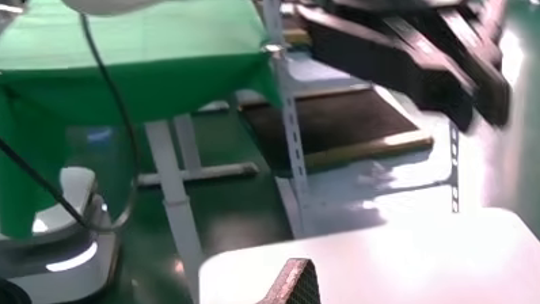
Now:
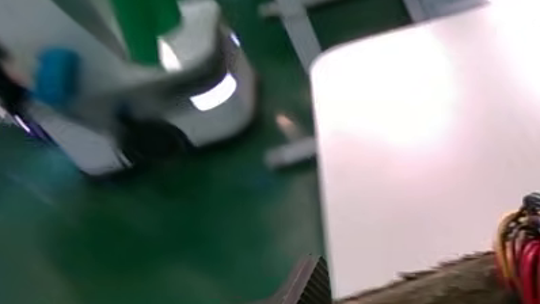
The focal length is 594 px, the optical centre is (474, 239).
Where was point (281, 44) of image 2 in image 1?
[152, 215]
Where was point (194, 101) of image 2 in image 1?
[49, 264]
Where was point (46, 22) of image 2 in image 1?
out of view
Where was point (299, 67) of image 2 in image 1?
[170, 242]
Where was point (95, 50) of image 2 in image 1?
out of view
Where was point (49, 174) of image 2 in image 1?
out of view
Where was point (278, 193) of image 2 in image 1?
out of view
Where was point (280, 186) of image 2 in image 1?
out of view
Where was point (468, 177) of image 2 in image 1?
out of view
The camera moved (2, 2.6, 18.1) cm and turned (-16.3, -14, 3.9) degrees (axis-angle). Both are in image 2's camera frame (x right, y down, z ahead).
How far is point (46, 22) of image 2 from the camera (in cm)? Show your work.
In image 1: out of view, so can't triangulate
Depth by eye ≈ 145.4 cm
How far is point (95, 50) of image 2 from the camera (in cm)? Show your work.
In image 1: out of view, so can't triangulate
Depth by eye ≈ 153.0 cm
